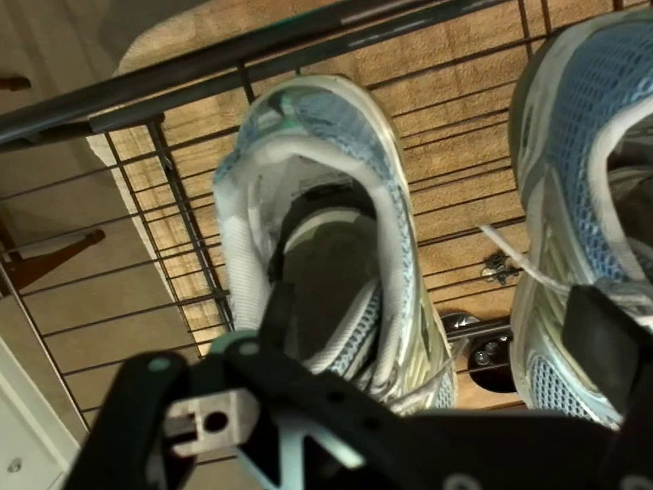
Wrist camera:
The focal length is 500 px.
which farther the surface at (180,96) vs the surface at (528,126) ... The surface at (180,96)
which farther the surface at (44,219) vs the surface at (53,410) ... The surface at (53,410)
3D distance between the surface at (58,278) and the surface at (88,322) ... 0.5 feet
depth reading for the surface at (88,322) ... 5.1 feet
line length the surface at (53,410) to the surface at (180,96) ... 5.5 feet
direct distance the surface at (69,434)–the surface at (44,219) ... 2.6 feet
range to the surface at (69,434) ... 5.7 feet
